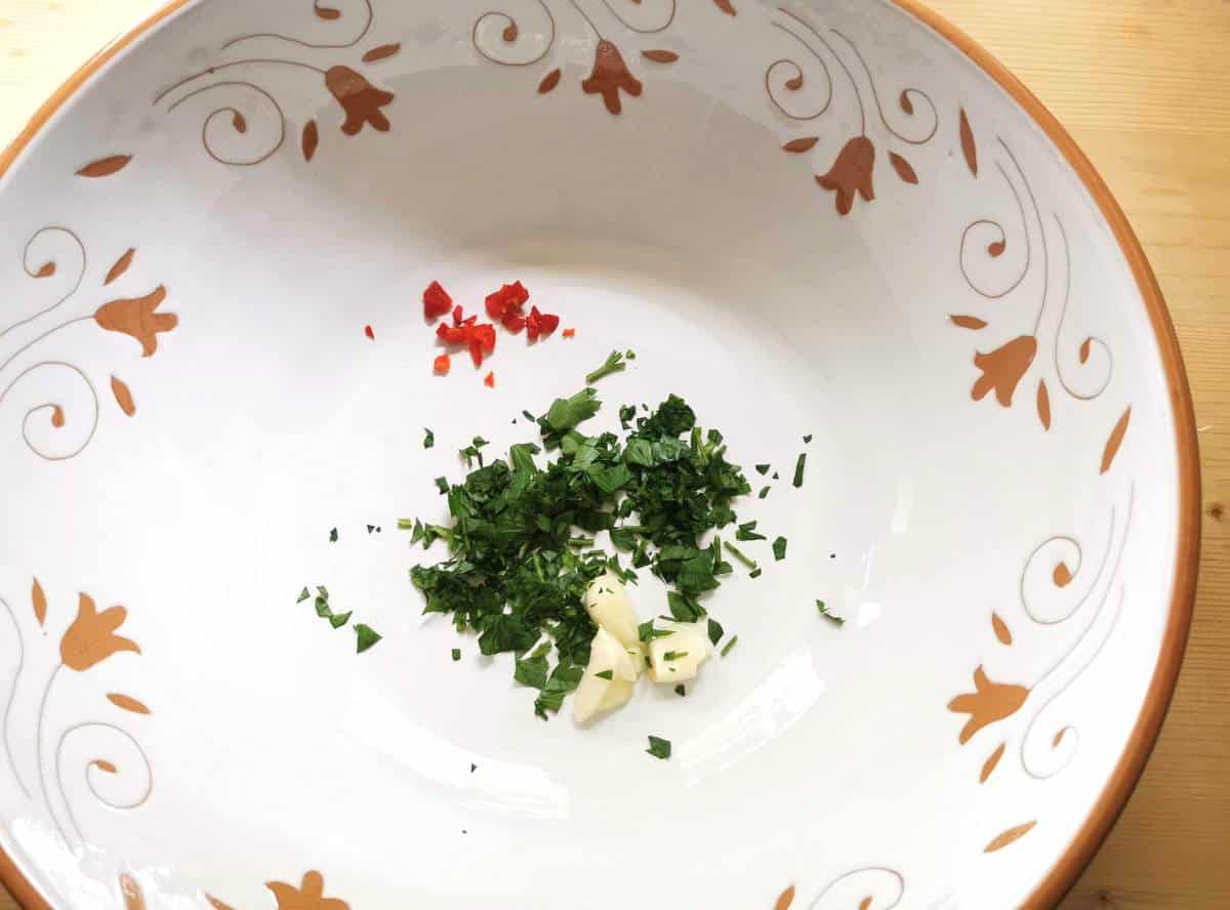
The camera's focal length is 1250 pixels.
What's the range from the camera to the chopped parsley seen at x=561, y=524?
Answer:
approx. 29.5 cm
